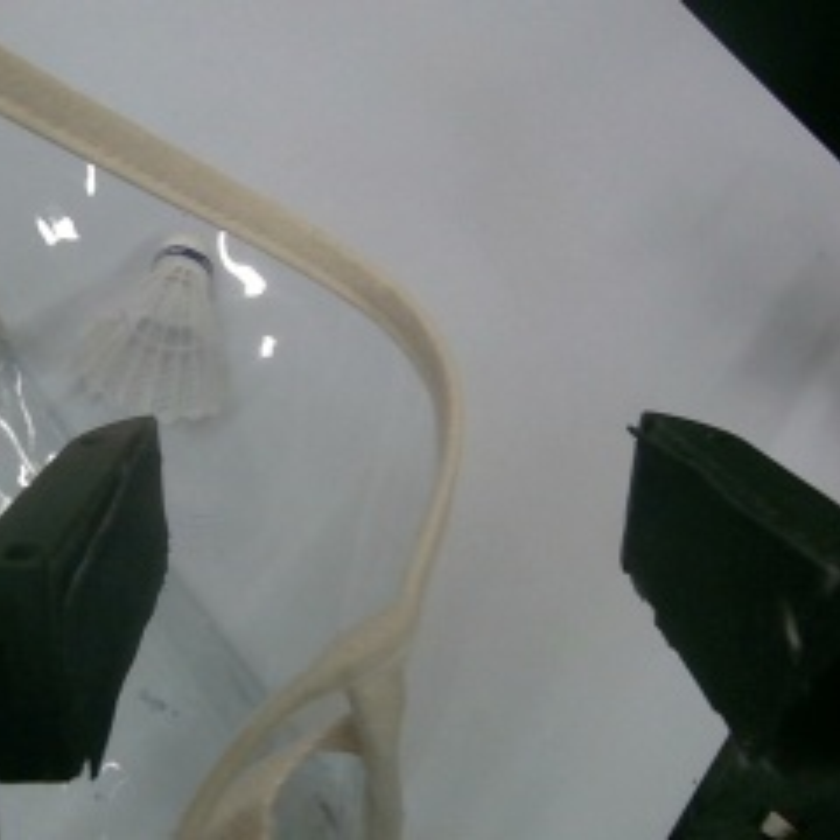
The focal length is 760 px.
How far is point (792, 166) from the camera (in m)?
0.496
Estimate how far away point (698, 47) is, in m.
0.506
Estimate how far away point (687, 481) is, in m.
0.085
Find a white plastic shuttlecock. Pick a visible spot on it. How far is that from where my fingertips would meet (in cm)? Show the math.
Where the fingertips would meet: at (387, 470), depth ~ 11.4 cm
White plastic shuttlecock: at (148, 369), depth ~ 32.8 cm
Ahead = object depth - fingertip depth = 32.8 - 11.4 = 21.4 cm
Right of the fingertips ~ -8.5 cm
Down from the fingertips ~ -3.0 cm
Total distance = sqrt(ahead**2 + right**2 + down**2) = sqrt(21.4**2 + (-8.5)**2 + (-3.0)**2) = 23.2 cm
